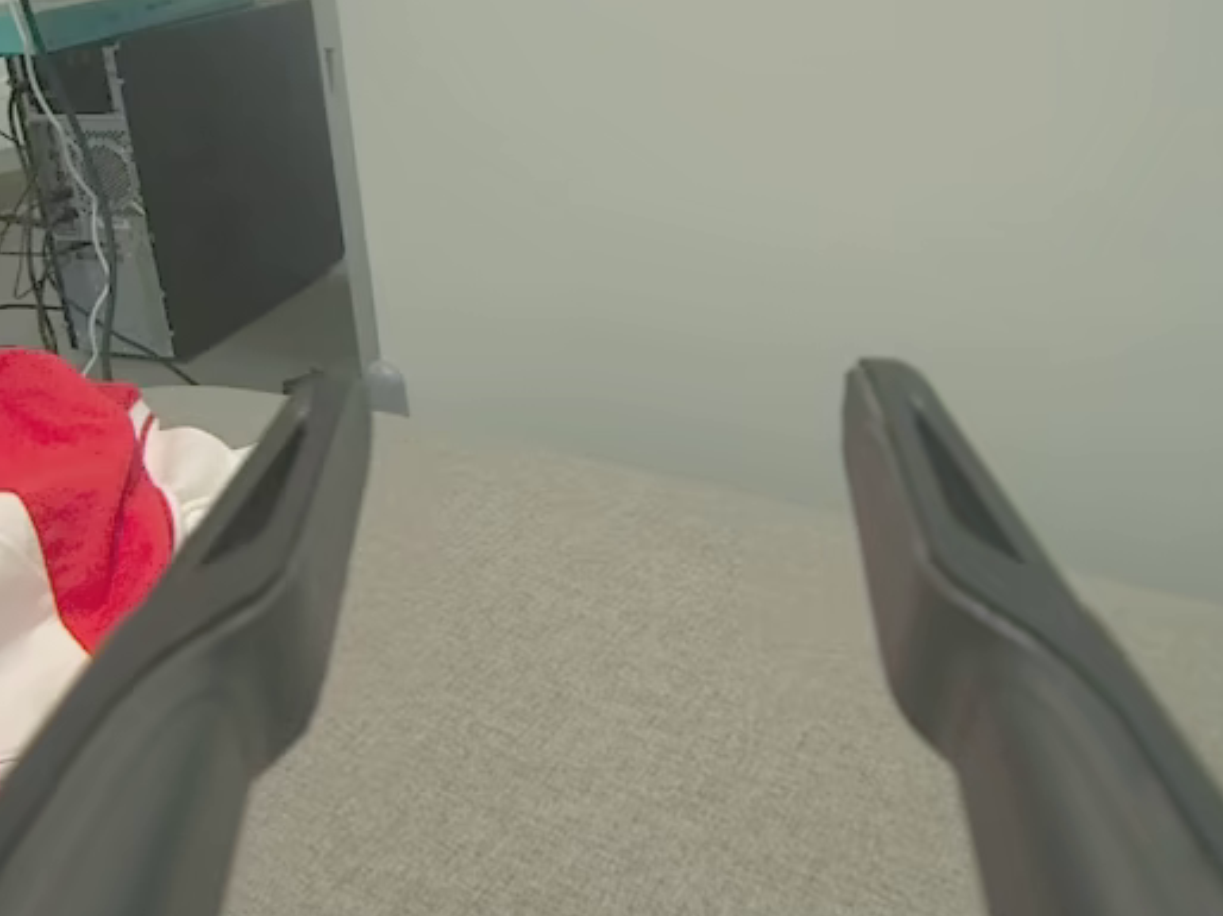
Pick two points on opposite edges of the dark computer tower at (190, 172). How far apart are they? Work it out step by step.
True span ≈ 45.6 cm
Opposite edges: (156, 28), (228, 334)
Span in the image = √((228 − 156)² + (334 − 28)²) = 314 px
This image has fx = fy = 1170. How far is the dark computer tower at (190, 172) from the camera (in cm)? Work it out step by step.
Depth = focal length × true span / span in the image = 1170 × 45.6 / 314 = 169.9 cm
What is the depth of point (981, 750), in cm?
7.7
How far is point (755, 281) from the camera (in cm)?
76.0
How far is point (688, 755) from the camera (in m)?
0.329
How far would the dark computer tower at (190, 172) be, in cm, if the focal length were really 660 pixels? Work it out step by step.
Depth = focal length × true span / span in the image = 660 × 45.6 / 314 = 95.8 cm
